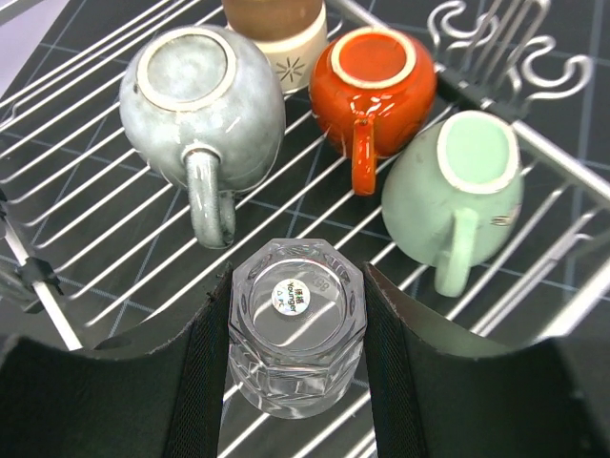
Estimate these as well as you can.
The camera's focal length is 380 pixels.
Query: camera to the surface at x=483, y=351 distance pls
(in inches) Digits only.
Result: 2.7
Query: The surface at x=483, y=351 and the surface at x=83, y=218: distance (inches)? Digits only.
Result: 13.1
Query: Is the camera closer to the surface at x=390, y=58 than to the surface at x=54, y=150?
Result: yep
